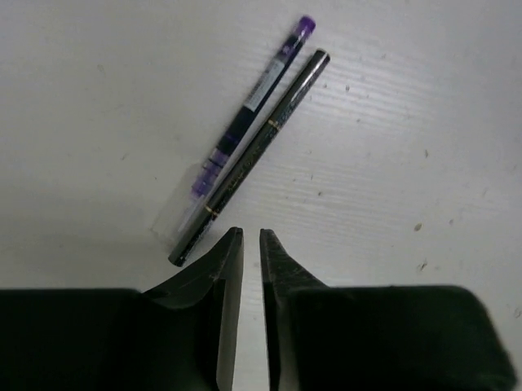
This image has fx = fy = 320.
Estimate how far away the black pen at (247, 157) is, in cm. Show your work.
True size ≈ 14.3 cm
Edges: (172, 262), (325, 51)
Size in pixels = √((325 - 172)² + (262 - 51)²) = 261 px
Depth = focal length · true size / size in pixels = 320 · 14.3 / 261 = 17.5 cm
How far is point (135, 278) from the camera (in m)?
0.177
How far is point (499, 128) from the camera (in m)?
0.205
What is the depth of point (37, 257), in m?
0.166
